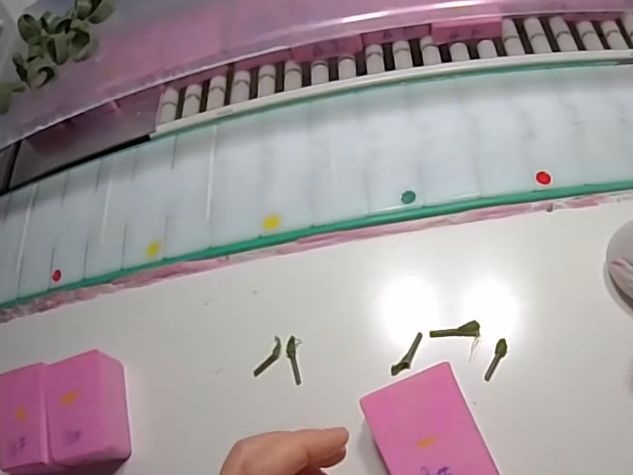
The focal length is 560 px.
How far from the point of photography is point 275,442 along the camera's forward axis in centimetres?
23.0

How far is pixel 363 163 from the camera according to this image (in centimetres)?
39.5

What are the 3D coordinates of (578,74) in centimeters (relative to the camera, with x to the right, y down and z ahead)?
(19.6, -13.5, 39.5)

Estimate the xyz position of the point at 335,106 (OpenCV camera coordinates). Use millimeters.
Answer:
(11, -101, 430)

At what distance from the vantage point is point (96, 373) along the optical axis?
1.134 feet

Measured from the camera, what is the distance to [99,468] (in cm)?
33.7

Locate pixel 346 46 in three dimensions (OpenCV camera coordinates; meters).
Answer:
(0.017, -0.162, 0.457)

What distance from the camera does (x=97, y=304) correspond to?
41.3 centimetres

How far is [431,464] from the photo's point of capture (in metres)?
0.27

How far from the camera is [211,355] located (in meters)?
0.37

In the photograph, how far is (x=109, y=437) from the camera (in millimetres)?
335

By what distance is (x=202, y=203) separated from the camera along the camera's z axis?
1.361 feet
